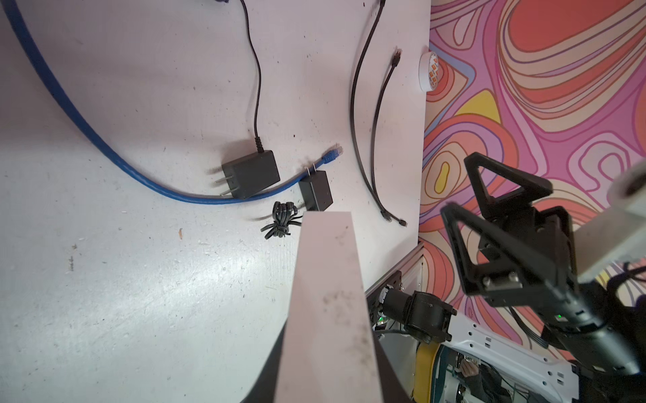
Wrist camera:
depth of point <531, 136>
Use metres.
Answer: 0.564m
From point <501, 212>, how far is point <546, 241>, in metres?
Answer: 0.071m
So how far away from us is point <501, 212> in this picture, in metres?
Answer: 0.253m
